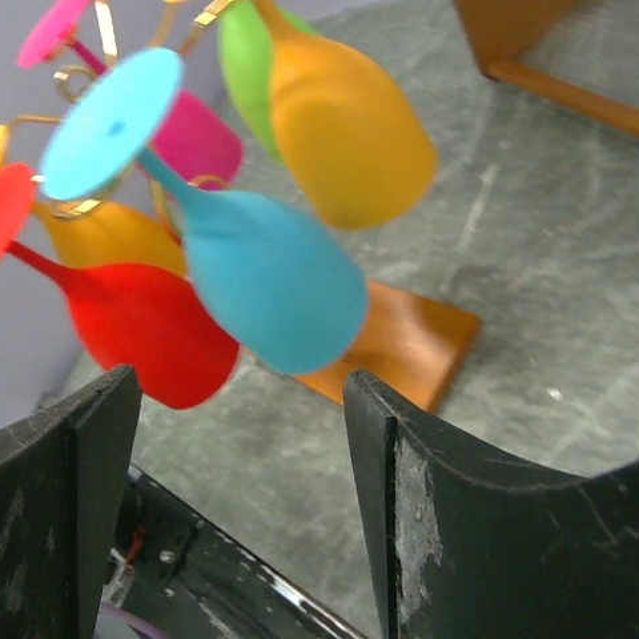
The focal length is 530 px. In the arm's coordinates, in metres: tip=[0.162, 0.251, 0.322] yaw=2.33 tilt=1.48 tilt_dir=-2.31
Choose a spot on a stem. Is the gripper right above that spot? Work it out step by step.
Stem: pixel (79, 47)
Going straight down, the gripper lands at: (524, 537)
Gap right in the picture: about -0.146 m
Gap up in the picture: about 0.294 m
Picture right, in the arm's axes = (cos(yaw), sin(yaw)) = (cos(2.33), sin(2.33)) = (-0.688, 0.725)
Picture up, in the arm's axes = (-sin(yaw), cos(yaw)) = (-0.725, -0.688)
Move = gap right * picture right + gap up * picture up = -0.146 * (-0.688, 0.725) + 0.294 * (-0.725, -0.688) = (-0.113, -0.308) m
Target = tip + move = (0.162, 0.251) + (-0.113, -0.308) = (0.049, -0.057) m
Length of the move = sqrt((-0.113)^2 + (-0.308)^2) = 0.328 m
Lined up (within 0.02 m)? 0.328 >= 0.02, so no
